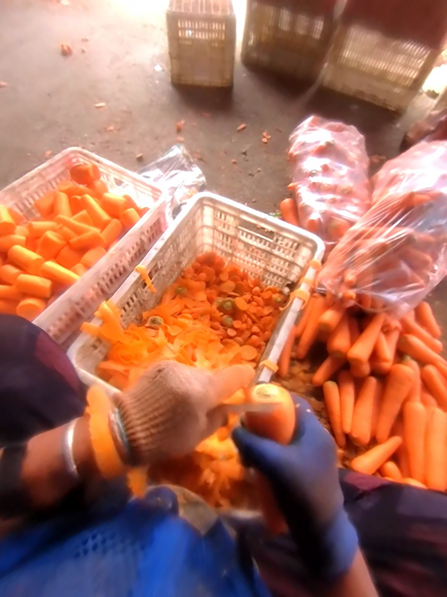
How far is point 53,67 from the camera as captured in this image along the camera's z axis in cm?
142.6

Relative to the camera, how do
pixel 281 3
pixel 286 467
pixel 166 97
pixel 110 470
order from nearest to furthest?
1. pixel 110 470
2. pixel 286 467
3. pixel 166 97
4. pixel 281 3

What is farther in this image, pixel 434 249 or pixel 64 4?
pixel 64 4

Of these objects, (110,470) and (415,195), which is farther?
(415,195)

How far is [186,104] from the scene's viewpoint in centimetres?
140.8

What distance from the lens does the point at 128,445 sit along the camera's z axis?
0.242m

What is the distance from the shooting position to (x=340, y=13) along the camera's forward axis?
1312 mm

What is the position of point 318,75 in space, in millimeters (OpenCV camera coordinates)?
(522, -1226, 1523)

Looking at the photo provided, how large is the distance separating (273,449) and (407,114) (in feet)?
6.518

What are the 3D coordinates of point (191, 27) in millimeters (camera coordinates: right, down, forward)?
(-155, -1309, 1336)

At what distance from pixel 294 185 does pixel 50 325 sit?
835 mm

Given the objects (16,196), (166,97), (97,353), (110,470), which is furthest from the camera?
(166,97)

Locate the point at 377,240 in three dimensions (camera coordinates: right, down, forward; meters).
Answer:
(0.411, -0.154, 0.739)

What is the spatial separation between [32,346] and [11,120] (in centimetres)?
134.7

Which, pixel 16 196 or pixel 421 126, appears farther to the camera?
pixel 421 126

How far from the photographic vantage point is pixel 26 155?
116.6cm

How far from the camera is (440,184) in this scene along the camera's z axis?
29.36 inches

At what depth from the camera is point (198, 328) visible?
0.738m

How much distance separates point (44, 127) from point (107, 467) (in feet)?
5.084

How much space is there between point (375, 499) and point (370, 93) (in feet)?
5.996

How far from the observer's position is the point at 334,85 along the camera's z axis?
1.520 meters

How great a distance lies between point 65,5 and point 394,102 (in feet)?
7.155

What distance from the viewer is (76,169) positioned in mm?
793
